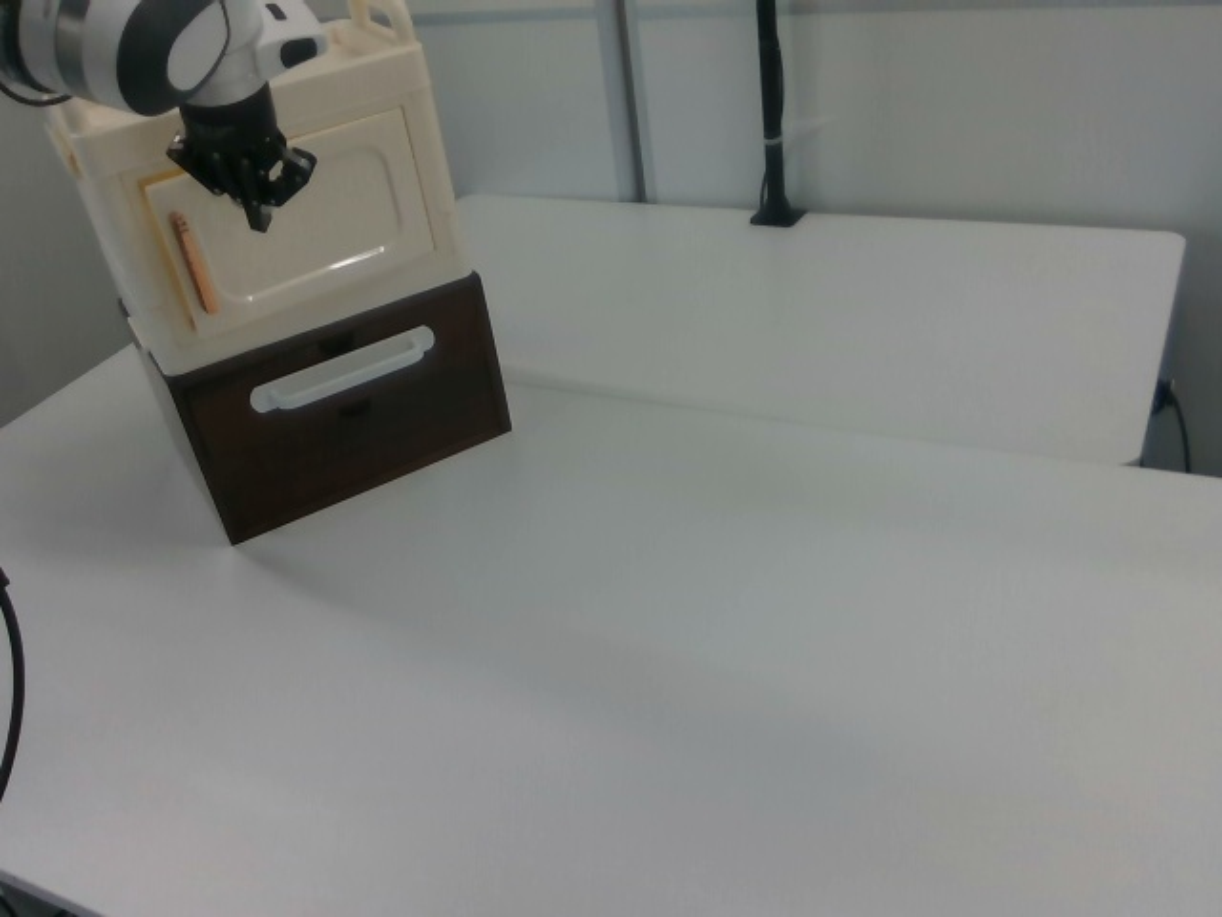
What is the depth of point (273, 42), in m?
0.907
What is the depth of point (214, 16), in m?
0.815
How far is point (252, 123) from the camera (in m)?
0.950
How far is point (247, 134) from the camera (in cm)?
95.4
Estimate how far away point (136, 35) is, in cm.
76.2
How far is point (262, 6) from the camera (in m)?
0.929
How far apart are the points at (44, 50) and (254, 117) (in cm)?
19.6
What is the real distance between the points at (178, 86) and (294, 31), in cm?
15.0
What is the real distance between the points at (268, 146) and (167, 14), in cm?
21.3
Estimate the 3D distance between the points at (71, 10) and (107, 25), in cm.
2.7
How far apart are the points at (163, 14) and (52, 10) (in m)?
0.069
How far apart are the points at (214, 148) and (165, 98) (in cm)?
15.9
